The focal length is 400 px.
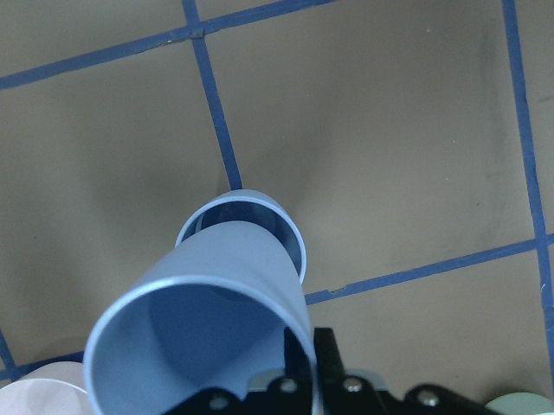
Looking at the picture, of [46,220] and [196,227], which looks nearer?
[196,227]

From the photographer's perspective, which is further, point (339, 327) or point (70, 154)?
point (339, 327)

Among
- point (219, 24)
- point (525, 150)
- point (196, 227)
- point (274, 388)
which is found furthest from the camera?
point (525, 150)

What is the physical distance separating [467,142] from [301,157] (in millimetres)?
136

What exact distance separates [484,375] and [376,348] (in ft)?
0.346

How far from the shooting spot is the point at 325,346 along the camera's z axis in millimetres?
139

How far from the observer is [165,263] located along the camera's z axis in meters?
0.152

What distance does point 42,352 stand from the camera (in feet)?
1.172

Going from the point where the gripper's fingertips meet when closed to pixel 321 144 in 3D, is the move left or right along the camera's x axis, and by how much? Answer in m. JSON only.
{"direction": "right", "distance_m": 0.023}

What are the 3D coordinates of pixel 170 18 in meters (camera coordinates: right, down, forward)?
(-0.083, -0.145, 0.309)

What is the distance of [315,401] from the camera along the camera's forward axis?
126 mm

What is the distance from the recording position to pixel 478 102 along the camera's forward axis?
1.065 feet

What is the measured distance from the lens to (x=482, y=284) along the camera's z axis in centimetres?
35.4

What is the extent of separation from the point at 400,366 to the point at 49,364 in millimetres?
311

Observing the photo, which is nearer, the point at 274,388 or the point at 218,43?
the point at 274,388

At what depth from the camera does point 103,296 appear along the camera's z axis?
0.349 m

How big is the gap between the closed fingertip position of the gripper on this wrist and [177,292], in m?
0.076

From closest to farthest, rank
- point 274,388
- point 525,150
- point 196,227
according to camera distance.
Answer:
point 274,388 < point 196,227 < point 525,150

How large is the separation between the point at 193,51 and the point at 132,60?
49 millimetres

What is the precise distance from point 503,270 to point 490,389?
0.117 m

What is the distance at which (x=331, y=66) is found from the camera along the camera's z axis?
1.041ft

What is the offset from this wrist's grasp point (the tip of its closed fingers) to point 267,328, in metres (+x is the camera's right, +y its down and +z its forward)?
(-0.018, 0.007, 0.057)

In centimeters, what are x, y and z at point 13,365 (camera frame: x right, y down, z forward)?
(-23.9, 14.2, 35.9)

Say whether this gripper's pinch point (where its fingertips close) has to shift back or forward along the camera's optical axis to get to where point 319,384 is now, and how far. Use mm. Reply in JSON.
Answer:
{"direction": "back", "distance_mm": 34}

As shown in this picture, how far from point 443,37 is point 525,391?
1.077 ft

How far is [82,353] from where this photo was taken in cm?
35.8

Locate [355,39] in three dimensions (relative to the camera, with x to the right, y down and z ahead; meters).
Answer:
(0.060, -0.131, 0.314)
